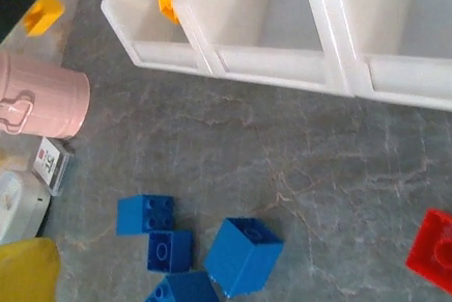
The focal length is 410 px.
**Question:** Jaw opening for the blue lego @ (x=245, y=251)? A rough figure will do.
**Answer:** 43 mm

**Question:** Where along the depth axis is the red lego @ (x=443, y=241), counting from the camera? A rough figure will do.
**Answer:** 194 mm

**Question:** Could you estimate how far the blue lego @ (x=245, y=251) is from the camera? A rough figure will do.
**Answer:** 258 mm

**Question:** How far do you reckon the red lego @ (x=443, y=241) is from the blue lego @ (x=245, y=251)? A rough figure will do.
**Answer:** 120 mm

